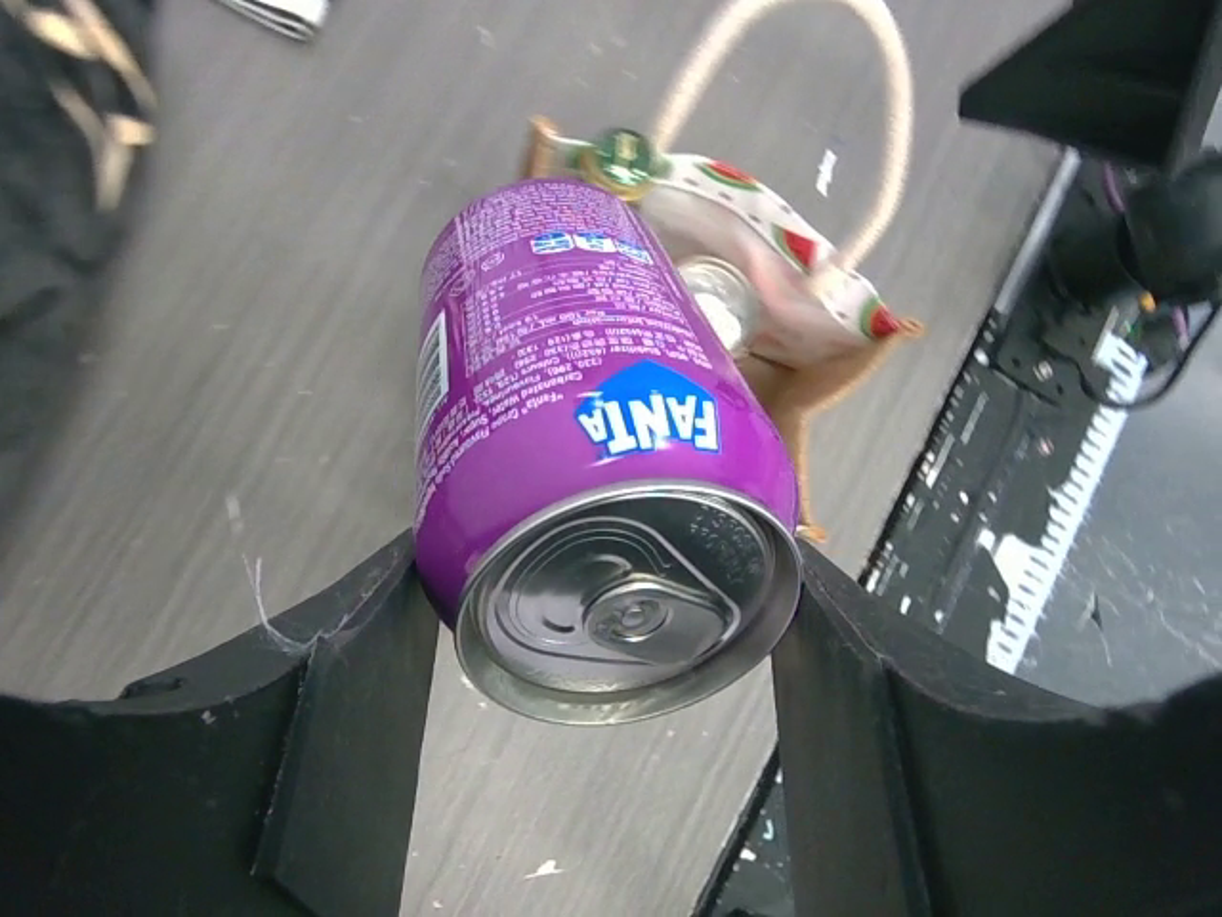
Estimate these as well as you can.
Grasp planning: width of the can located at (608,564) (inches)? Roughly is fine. Best guess: 2 inches.
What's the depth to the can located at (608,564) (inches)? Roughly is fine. Maybe 4 inches.
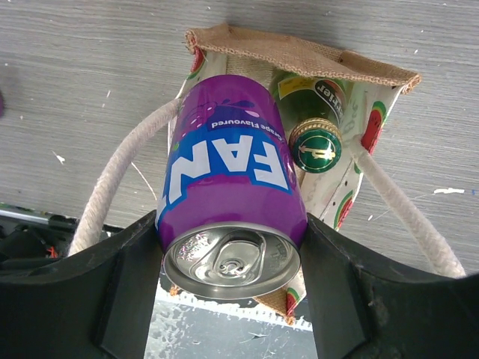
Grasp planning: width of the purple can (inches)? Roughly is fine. Best guess: 2 inches.
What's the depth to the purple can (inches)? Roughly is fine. Maybe 4 inches.
